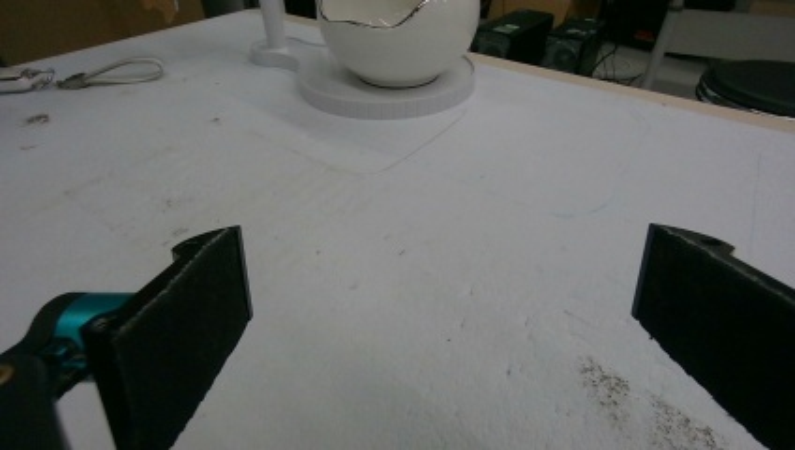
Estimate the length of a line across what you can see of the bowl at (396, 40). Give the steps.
Actual size ≈ 11.4 cm
Edge pixels: (327, 44), (469, 44)
Apparent size = 469 − 327 = 142 px
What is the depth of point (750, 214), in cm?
23.6
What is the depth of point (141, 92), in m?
0.392
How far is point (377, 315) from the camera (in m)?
0.186
